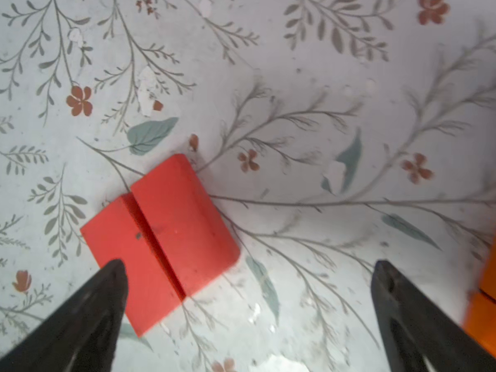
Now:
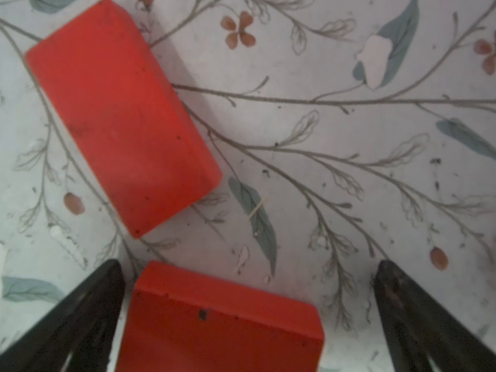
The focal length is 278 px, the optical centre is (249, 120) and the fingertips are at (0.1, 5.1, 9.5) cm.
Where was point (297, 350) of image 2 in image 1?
out of view
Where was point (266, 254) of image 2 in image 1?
[272, 310]
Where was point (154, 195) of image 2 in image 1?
[199, 269]
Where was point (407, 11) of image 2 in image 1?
[354, 144]
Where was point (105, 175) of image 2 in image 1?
[171, 256]
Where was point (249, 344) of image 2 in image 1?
out of view
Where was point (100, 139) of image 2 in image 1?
[169, 235]
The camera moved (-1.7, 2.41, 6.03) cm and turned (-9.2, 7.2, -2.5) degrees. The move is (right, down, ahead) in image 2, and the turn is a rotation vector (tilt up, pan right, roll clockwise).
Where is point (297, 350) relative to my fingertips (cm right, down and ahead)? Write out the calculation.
Match in image 1: out of view, so can't triangulate
Depth ≈ 8.6 cm
Right of the camera ≈ 1.5 cm
Down from the camera ≈ 6.7 cm
Offset = (right, down, depth) - fingertips = (1.5, 6.7, 8.6) - (0.1, 5.1, 9.5) = (1.4, 1.6, -0.9) cm
Would closing now pinch that exact spot? maybe
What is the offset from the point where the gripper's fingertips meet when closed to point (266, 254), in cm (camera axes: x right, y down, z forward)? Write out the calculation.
Match in image 1: (272, 310)
Lens distortion: small
With the camera's turn undone = (272, 310) rotated by (9.2, -7.2, 2.5) degrees = (230, 250)
Parallax in x = 230 - 266 = -36 px
Pixels from centre = 230 - 249 = -19 px
Depth = (focal length × move right - pixels from centre × move ahead) / parallax = (278 × (-1.7) - (-19) × 6.03) / (-36) = (-472.6 - (-114.57)) / (-36) = -358.03 / (-36) = 9.9 cm
Right of the camera ≈ 0.6 cm
Down from the camera ≈ 4.5 cm
Offset = (right, down, depth) - fingertips = (0.6, 4.5, 9.9) - (0.1, 5.1, 9.5) = (0.5, -0.6, 0.4) cm
Would closing now pinch that exact spot? maybe
